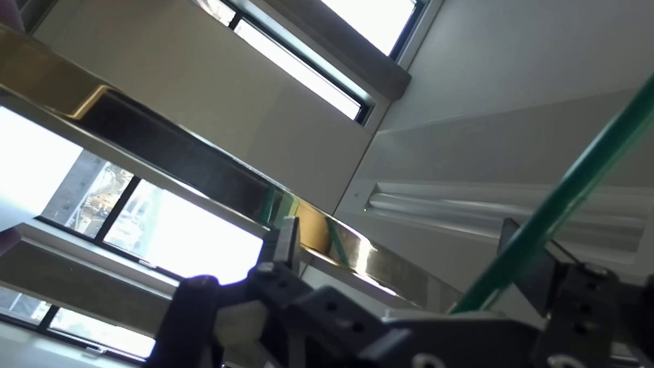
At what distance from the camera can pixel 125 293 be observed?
111.13 inches

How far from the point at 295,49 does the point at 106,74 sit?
5.716 feet

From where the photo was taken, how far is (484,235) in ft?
4.72

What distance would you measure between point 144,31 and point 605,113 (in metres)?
3.20

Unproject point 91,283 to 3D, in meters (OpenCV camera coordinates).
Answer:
(-1.763, 0.746, 2.734)

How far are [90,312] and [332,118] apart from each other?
2590mm

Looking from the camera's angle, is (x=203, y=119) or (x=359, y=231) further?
(x=203, y=119)

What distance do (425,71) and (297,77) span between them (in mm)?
1253

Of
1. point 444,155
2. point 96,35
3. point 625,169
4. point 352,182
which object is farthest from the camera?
point 96,35

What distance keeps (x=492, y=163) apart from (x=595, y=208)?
50.2 centimetres

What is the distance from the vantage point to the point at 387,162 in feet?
7.75

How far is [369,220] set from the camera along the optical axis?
7.150 ft

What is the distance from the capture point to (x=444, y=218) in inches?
66.06

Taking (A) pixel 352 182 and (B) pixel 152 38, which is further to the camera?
(B) pixel 152 38

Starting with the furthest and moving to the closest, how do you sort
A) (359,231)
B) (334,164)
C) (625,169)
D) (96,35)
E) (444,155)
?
(334,164)
(96,35)
(359,231)
(444,155)
(625,169)

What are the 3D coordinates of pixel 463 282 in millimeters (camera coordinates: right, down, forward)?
(525, 378, 1409)

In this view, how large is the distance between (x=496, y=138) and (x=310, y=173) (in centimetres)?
212.7

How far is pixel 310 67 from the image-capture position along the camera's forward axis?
12.754 ft

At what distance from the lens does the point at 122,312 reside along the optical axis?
279.9 centimetres

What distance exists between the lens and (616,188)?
1.11 meters

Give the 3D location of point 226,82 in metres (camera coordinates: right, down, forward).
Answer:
(-0.901, -0.910, 3.272)

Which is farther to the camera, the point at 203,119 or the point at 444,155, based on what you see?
the point at 203,119

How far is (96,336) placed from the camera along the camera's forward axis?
3.15m
